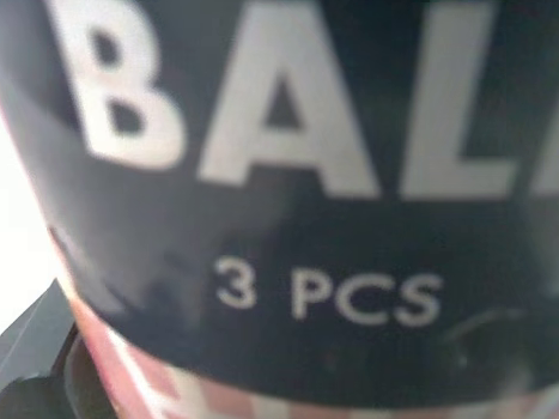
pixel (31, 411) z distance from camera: 2 in
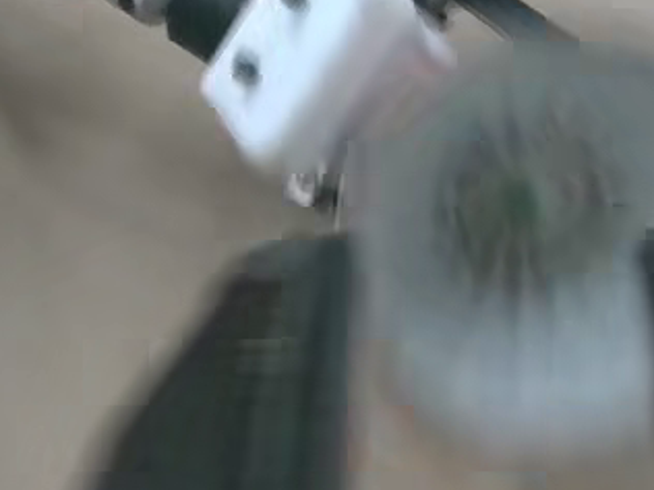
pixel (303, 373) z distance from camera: 3 in
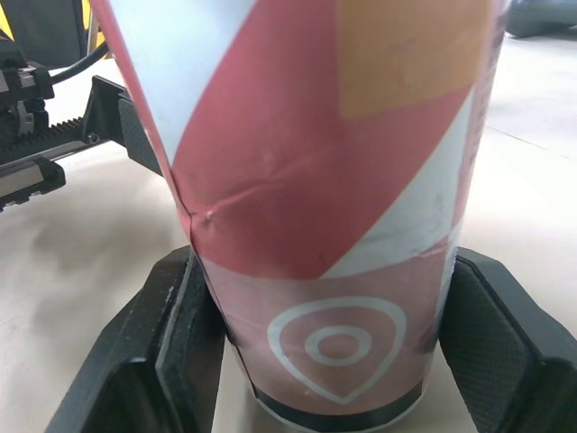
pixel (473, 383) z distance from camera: 3 in
